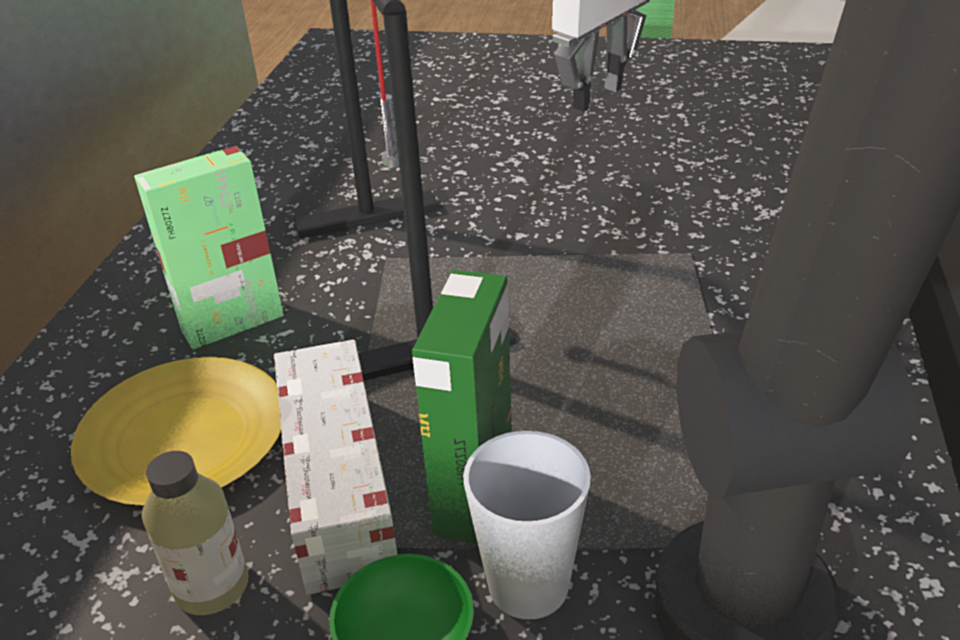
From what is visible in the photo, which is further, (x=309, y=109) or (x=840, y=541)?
(x=309, y=109)

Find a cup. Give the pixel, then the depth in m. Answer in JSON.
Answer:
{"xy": [527, 493], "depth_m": 0.645}

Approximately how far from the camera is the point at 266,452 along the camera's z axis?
74.5 centimetres

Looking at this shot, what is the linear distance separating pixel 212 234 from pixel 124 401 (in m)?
0.16

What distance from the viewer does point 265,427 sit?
2.543 ft

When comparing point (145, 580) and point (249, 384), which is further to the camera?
point (249, 384)

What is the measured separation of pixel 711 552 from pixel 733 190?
1.976 feet

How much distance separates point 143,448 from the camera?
2.542 ft

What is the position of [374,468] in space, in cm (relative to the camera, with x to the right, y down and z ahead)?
(-7.4, 10.5, 65.7)

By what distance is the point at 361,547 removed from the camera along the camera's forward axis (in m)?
0.64

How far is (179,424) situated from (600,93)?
77.0 centimetres

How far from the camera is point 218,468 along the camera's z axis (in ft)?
2.46

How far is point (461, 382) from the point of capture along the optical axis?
0.59 metres

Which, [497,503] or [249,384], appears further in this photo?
[249,384]

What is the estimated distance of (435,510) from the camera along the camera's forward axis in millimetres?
672

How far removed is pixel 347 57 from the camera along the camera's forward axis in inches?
36.56

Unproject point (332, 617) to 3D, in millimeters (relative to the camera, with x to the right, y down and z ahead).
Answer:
(-97, 195, 611)

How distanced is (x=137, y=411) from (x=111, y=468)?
0.07 meters
